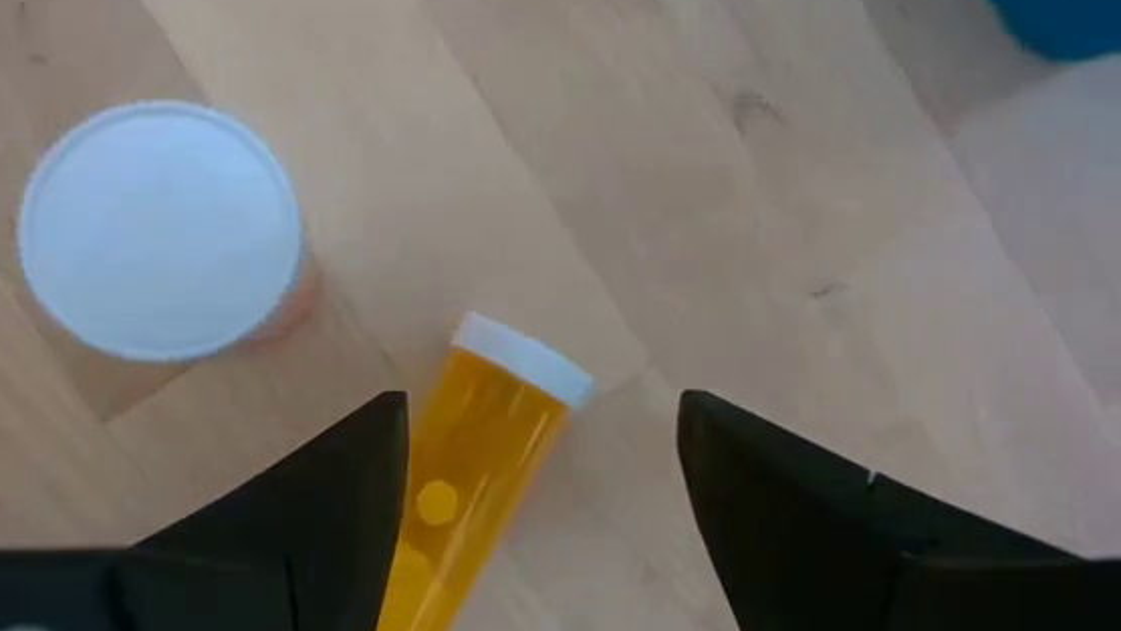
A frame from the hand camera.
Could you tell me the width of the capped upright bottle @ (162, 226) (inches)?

Close to 1.0 in.

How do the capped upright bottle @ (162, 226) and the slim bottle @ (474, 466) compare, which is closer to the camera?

That's the capped upright bottle.

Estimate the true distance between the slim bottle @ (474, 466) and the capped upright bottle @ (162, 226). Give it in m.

Around 0.071 m.

